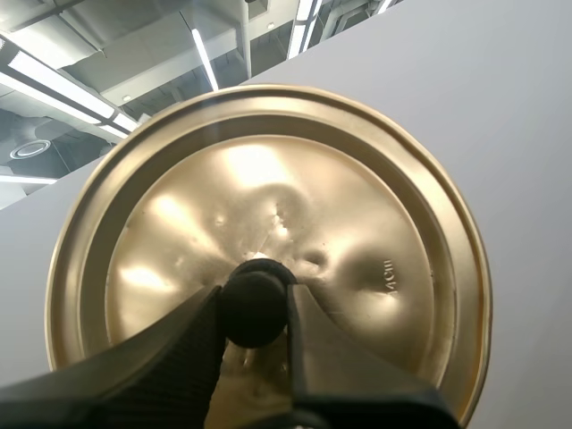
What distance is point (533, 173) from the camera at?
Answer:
I'd say 406mm.
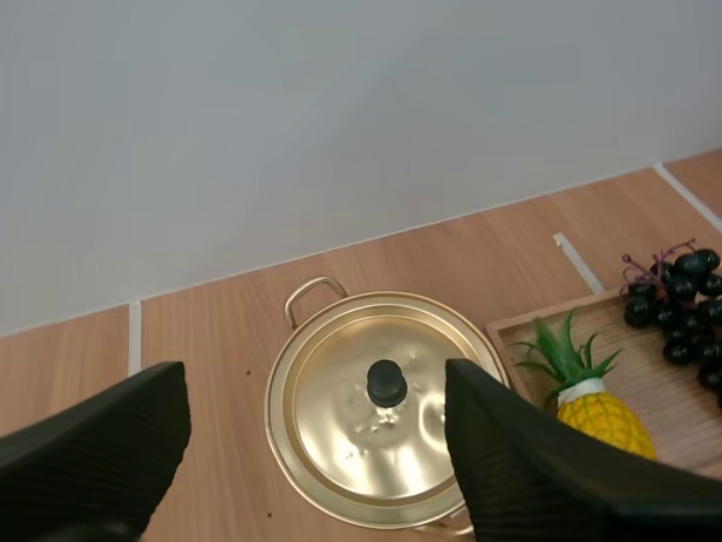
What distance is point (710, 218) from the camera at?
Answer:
I'd say 481mm.
